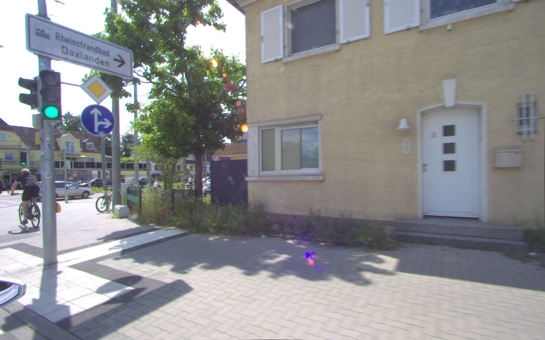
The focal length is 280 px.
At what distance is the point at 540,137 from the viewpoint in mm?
4812

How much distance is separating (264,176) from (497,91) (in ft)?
17.2

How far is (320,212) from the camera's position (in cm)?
644

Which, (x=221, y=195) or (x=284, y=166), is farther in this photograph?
(x=221, y=195)

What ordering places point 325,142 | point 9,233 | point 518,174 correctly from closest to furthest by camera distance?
point 518,174 → point 325,142 → point 9,233

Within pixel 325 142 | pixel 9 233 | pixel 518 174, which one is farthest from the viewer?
pixel 9 233

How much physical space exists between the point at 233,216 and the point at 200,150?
5.33 m

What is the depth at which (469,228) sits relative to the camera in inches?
195

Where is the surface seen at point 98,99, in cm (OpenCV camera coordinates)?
(-337, -142, 539)

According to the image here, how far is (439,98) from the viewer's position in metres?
5.52

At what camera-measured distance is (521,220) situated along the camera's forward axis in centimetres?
494

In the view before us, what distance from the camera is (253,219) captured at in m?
6.75

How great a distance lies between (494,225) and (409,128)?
2271 mm

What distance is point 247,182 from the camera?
8182mm

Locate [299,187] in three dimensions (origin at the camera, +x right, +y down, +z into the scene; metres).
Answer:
(0.68, 0.30, 7.03)

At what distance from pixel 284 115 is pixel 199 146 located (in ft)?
14.1

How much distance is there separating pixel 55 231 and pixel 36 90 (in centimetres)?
246

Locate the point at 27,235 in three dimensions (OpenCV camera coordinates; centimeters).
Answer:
(-651, 153, 738)

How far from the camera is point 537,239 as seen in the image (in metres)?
4.76

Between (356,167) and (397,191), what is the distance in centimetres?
101

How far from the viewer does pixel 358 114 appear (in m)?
6.31

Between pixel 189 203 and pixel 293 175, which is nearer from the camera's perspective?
pixel 293 175

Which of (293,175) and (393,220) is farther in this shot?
(293,175)
